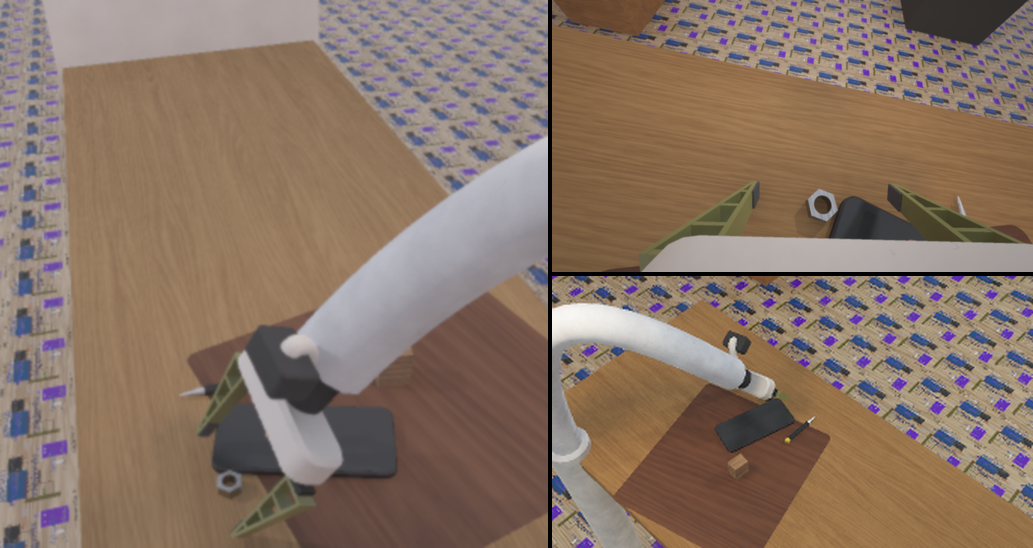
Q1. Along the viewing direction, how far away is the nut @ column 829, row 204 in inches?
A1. The nut @ column 829, row 204 has a depth from the camera of 6.0 in.

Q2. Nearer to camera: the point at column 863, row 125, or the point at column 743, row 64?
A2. Of the point at column 863, row 125 and the point at column 743, row 64, nearest the camera position is the point at column 863, row 125.

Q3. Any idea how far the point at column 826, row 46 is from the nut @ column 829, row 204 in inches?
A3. The real-world distance between the point at column 826, row 46 and the nut @ column 829, row 204 is approximately 55.5 in.

